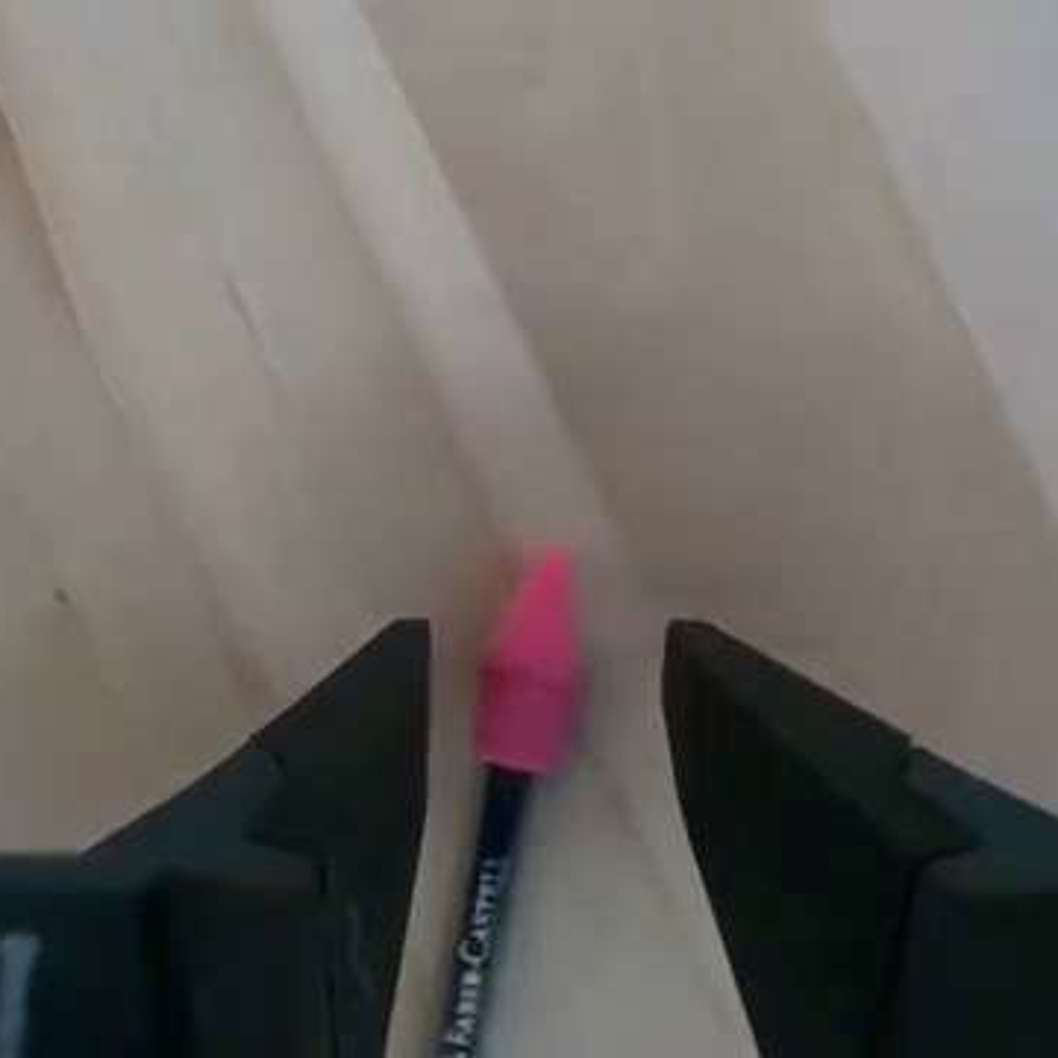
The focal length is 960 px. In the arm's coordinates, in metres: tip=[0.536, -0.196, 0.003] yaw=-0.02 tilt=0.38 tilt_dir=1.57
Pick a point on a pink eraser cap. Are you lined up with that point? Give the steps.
Pink eraser cap: at (533, 662)
Where the gripper would land: (541, 690)
Offset right in the picture ~ -0.001 m
Offset up in the picture ~ 0.003 m
Picture right, in the arm's axes = (cos(yaw), sin(yaw)) = (cos(-0.02), sin(-0.02)) = (1.000, -0.020)
Picture up, in the arm's axes = (-sin(yaw), cos(yaw)) = (0.020, 1.000)
Move = offset right * picture right + offset up * picture up = -0.001 * (1.000, -0.020) + 0.003 * (0.020, 1.000) = (-0.001, 0.003) m
Goal = tip + move = (0.536, -0.196) + (-0.001, 0.003) = (0.535, -0.193) m
Distance to move = sqrt((-0.001)**2 + 0.003**2) = 0.003 m
Lined up (within 0.02 m)? 0.003 < 0.02, so yes
